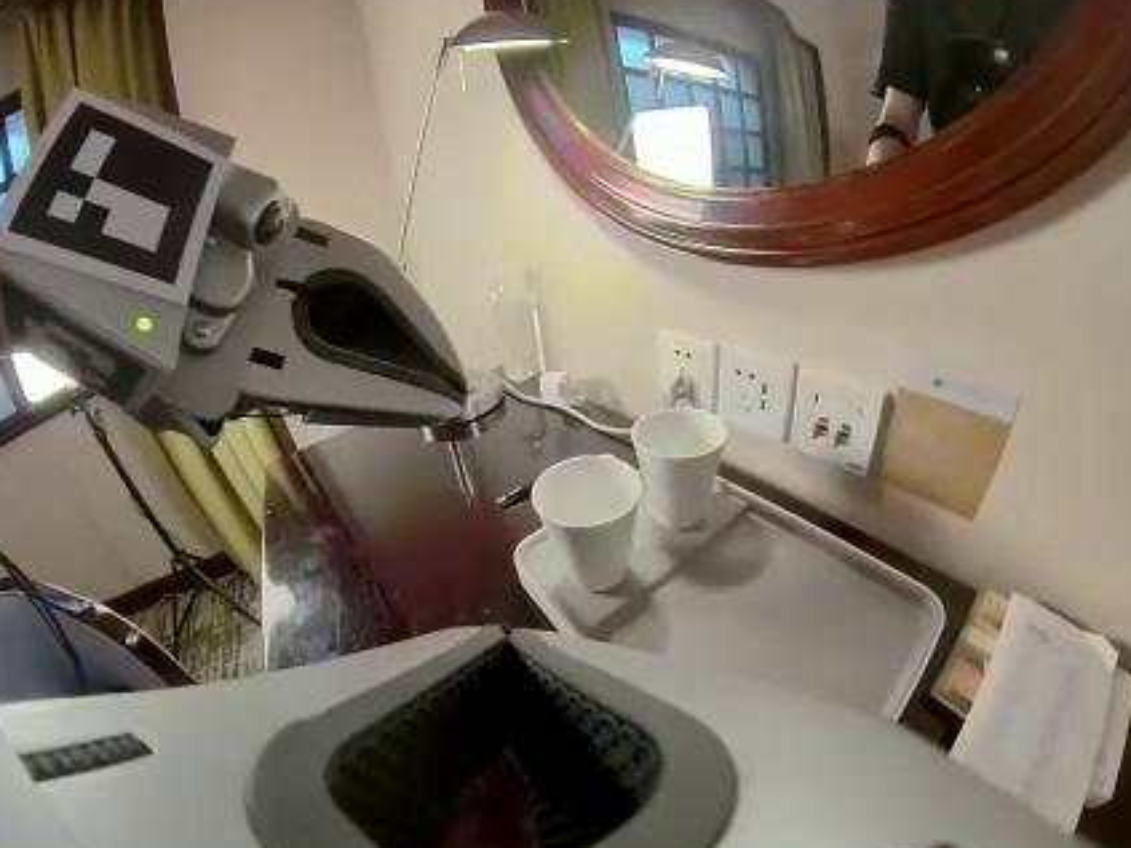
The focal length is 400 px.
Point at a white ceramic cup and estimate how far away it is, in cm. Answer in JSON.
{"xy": [589, 496], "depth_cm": 33.2}
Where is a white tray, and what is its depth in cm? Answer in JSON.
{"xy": [760, 595], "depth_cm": 28.3}
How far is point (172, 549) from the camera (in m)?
0.984
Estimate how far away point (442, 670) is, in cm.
8.5
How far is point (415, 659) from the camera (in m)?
0.089
